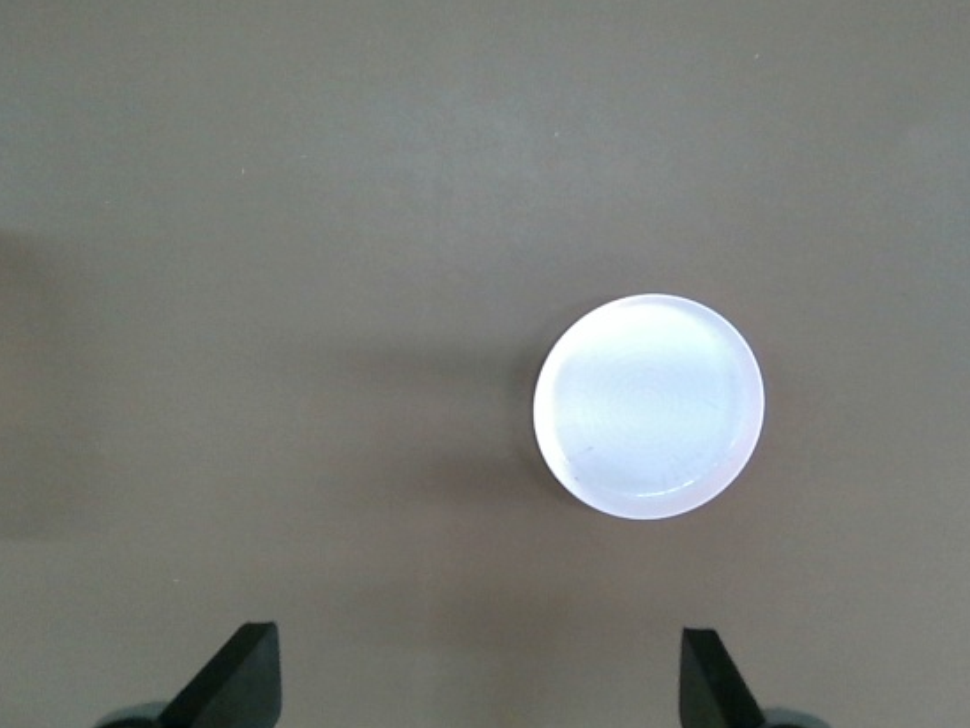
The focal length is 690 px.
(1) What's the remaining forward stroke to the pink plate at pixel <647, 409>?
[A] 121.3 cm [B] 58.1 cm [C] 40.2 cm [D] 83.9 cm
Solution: [C]
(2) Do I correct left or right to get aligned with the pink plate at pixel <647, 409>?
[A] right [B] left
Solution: [A]
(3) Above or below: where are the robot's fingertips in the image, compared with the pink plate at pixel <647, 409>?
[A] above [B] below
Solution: [B]
